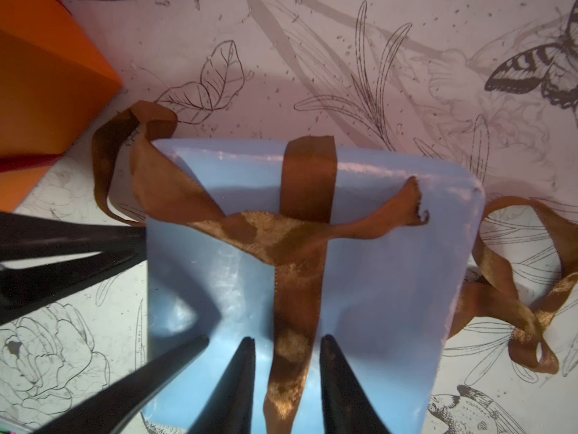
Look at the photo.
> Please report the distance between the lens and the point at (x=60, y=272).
about 11.0 cm
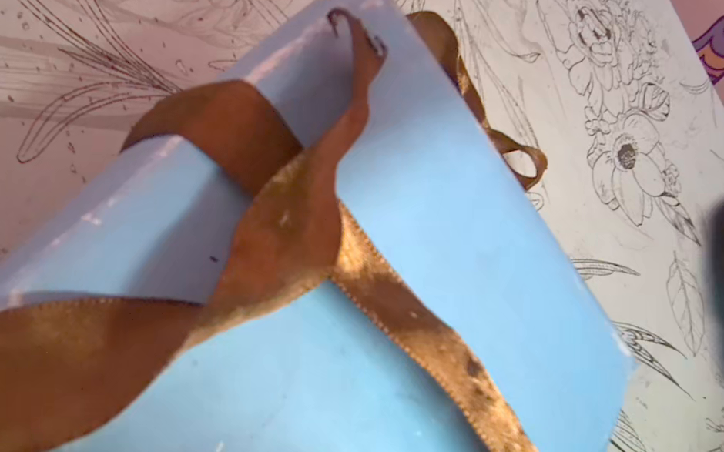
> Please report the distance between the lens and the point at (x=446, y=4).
about 30.9 cm
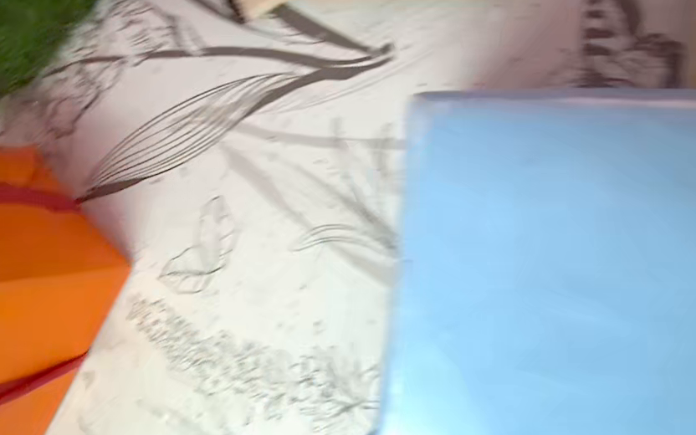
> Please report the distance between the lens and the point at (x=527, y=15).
about 27.0 cm
